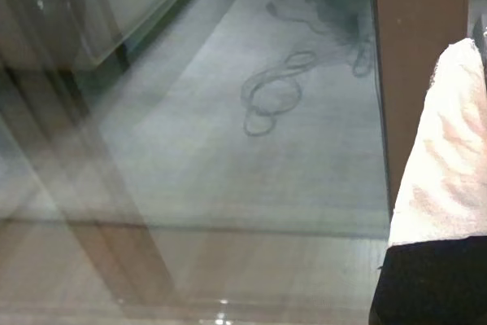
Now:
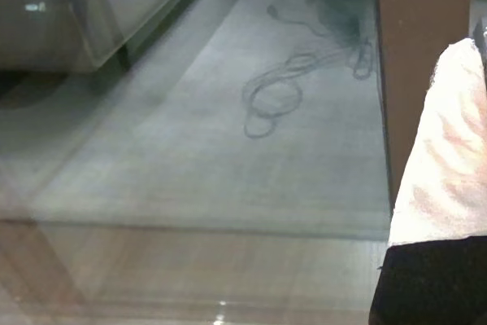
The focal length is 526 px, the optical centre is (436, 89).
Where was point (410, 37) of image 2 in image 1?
[409, 34]
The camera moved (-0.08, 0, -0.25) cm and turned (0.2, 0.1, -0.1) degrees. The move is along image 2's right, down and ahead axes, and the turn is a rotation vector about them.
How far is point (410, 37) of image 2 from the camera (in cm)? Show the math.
Match in image 1: (409, 34)
Lens distortion: small
Corrected for the turn = (409, 34) rotated by (-0.2, -0.1, 0.1) degrees = (408, 36)
Parallax in x = 408 - 410 = -2 px, too small to triangulate
Estimated depth ≈ 44.6 cm
